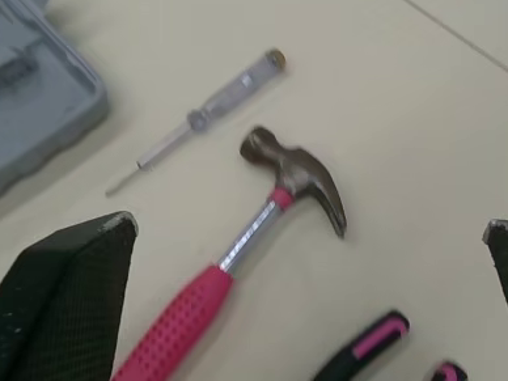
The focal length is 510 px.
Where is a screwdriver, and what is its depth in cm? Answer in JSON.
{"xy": [270, 64], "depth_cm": 30.7}
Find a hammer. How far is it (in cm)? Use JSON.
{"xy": [303, 176], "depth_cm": 26.4}
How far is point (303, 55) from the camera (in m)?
0.32
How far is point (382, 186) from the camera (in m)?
0.28
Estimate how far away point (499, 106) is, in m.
0.30
